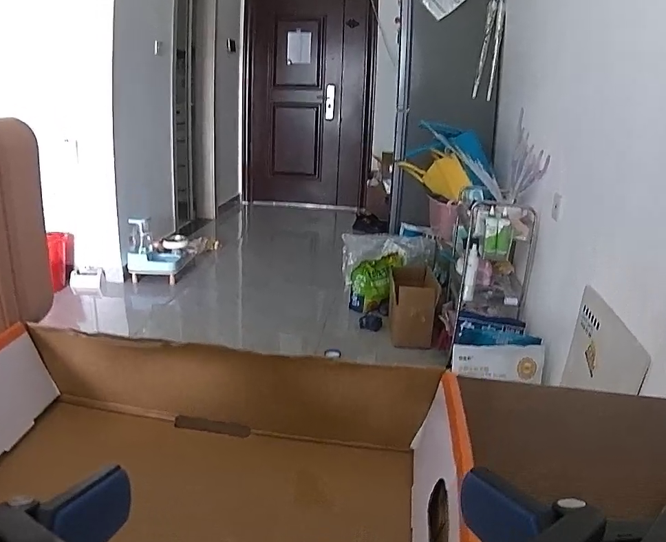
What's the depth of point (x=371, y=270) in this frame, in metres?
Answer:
2.5 m.
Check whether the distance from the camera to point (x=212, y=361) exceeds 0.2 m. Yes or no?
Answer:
Yes.
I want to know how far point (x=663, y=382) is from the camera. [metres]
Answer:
0.8 m.
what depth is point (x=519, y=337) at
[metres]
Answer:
1.6 m.
